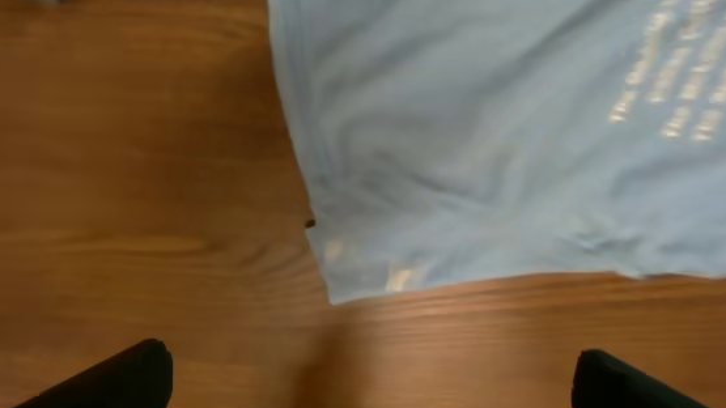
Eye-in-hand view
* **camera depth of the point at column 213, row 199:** 312 mm.
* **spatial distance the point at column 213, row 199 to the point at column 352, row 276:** 118 mm.
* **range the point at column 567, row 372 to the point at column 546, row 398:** 33 mm.
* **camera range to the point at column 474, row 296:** 333 mm.
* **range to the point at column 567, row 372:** 357 mm.
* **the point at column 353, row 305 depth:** 341 mm.
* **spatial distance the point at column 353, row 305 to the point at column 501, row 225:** 131 mm.
